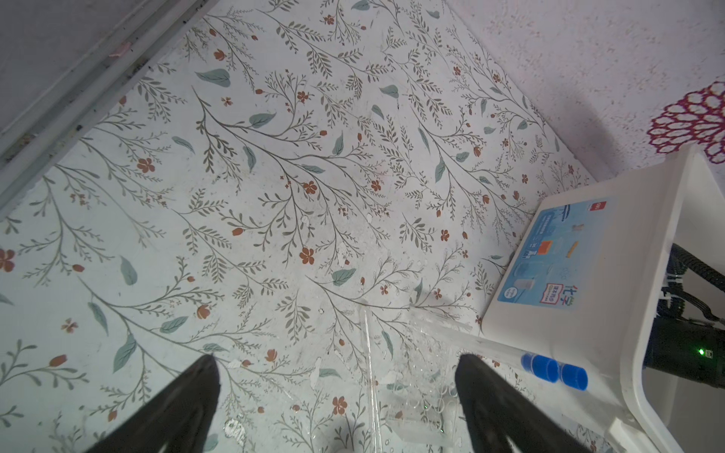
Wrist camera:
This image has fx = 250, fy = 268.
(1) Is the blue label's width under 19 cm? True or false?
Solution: true
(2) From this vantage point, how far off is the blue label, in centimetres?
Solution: roughly 33.2 cm
